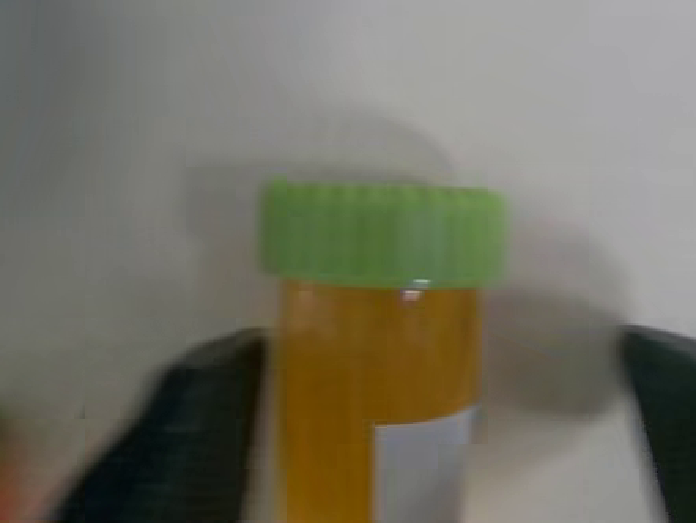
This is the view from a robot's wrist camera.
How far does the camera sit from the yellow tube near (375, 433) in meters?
Somewhere near 0.087 m.

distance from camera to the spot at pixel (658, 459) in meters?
About 0.091 m from the camera.

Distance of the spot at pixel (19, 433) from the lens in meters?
About 0.120 m from the camera.

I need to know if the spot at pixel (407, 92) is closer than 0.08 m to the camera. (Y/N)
N.

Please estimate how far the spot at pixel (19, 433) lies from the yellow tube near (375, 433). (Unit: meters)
Roughly 0.074 m.

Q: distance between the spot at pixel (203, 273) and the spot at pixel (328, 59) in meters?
That's roughly 0.041 m.

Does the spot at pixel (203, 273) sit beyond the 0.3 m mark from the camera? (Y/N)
N.

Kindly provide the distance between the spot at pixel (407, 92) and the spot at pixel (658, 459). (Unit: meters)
Roughly 0.069 m in a straight line.

